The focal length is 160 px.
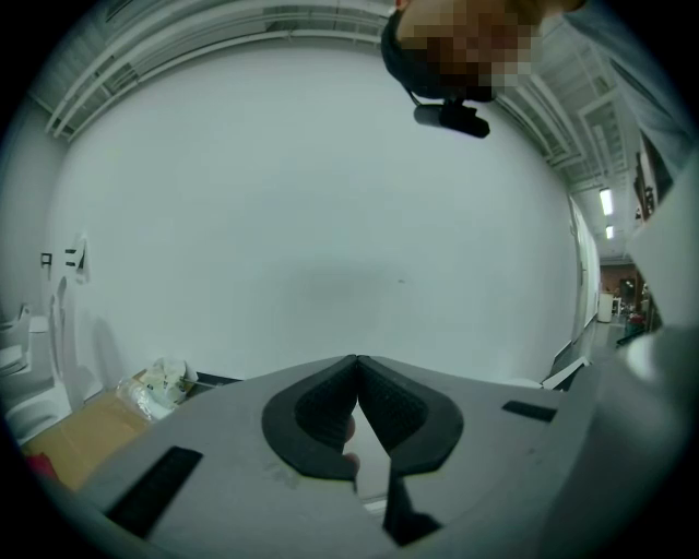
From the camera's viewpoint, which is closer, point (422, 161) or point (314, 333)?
point (314, 333)

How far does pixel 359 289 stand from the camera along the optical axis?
0.489m

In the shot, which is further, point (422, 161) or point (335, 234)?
point (422, 161)

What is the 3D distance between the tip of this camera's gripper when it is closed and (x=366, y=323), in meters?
0.391

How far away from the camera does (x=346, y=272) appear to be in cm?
48.4

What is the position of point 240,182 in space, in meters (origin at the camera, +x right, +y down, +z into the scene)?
(-0.355, -0.310, 0.429)

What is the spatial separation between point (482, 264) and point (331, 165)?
2.285 feet

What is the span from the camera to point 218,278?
41.5 cm

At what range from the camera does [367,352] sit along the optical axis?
0.487 m

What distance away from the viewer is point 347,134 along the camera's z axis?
0.497 meters

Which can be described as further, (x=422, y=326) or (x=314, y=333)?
(x=422, y=326)

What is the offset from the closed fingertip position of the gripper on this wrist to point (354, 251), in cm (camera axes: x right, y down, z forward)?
(0.2, -13.5, 37.9)

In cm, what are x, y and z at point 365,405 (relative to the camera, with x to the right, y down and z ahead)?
(1.0, 8.6, 9.5)

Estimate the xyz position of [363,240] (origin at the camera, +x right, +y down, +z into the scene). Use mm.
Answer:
(37, -116, 495)

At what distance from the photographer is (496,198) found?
62.4 centimetres

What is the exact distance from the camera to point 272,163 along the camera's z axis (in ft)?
1.471

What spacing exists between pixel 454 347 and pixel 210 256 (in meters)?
0.903

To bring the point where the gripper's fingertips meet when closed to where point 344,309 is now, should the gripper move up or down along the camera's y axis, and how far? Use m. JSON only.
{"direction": "down", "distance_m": 0.038}

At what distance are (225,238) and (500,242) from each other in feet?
3.614

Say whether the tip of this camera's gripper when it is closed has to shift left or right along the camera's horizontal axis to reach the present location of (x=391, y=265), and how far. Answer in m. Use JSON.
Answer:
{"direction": "right", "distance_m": 0.119}

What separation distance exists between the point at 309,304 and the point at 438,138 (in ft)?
2.980

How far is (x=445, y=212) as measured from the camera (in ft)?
1.819

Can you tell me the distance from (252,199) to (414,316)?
2.093 ft

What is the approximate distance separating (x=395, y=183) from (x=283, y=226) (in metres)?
0.404

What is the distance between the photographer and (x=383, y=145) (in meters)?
0.521
